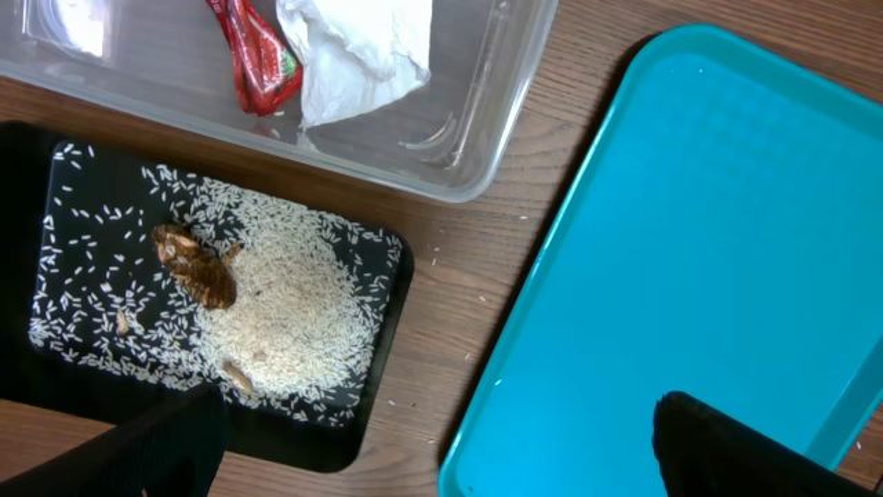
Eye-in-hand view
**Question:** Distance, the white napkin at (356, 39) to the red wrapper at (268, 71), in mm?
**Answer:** 60 millimetres

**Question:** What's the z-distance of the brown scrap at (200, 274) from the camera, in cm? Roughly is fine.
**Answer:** 30 centimetres

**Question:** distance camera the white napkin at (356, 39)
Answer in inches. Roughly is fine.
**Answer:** 10 inches

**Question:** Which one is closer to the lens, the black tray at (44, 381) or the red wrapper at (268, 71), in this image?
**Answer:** The red wrapper

